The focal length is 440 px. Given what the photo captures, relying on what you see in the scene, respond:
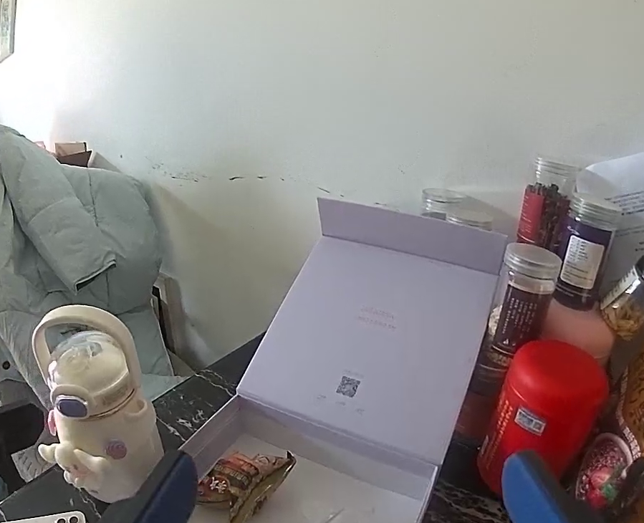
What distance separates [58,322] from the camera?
307mm

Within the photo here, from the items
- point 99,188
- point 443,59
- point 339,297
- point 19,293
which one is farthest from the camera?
point 99,188

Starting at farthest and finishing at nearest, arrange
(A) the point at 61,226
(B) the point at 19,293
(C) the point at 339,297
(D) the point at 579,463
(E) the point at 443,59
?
(A) the point at 61,226 > (B) the point at 19,293 > (E) the point at 443,59 > (C) the point at 339,297 > (D) the point at 579,463

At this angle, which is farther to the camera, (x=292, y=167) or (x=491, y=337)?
(x=292, y=167)

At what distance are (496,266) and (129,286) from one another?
799 mm

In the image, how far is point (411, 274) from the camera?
49.8cm

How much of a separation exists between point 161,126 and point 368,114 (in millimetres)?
524

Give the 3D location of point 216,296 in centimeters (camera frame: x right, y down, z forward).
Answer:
(-23.6, 7.4, 96.6)

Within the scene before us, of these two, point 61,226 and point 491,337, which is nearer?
point 491,337

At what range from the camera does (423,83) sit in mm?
566

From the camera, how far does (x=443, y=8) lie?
51.2 centimetres

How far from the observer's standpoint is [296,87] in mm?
688

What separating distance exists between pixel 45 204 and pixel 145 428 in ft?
2.176

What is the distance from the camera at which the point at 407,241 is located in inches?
20.03

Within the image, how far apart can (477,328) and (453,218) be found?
142 millimetres

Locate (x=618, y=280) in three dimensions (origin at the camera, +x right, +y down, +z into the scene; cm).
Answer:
(34.3, 0.9, 43.0)

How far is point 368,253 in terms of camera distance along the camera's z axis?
531 millimetres

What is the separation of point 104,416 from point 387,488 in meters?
0.281

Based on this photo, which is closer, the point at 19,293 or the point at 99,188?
the point at 19,293

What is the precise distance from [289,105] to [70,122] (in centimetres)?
91.3

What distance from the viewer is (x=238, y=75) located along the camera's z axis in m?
0.752

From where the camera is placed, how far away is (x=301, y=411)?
420 millimetres

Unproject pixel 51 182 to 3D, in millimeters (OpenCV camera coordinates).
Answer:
(-581, -193, 816)
